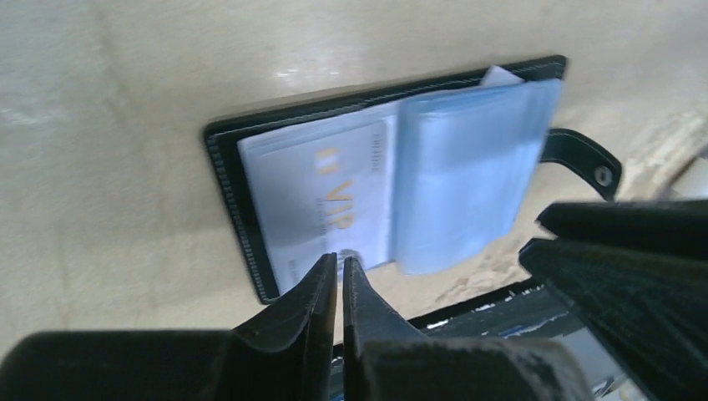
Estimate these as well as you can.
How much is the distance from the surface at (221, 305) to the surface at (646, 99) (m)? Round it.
0.26 m.
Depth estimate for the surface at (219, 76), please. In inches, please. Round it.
4 in.
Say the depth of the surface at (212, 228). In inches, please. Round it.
6 in.
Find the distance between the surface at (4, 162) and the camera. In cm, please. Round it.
11 cm.
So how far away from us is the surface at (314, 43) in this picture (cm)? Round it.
12 cm.
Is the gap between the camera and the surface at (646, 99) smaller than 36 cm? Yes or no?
Yes.
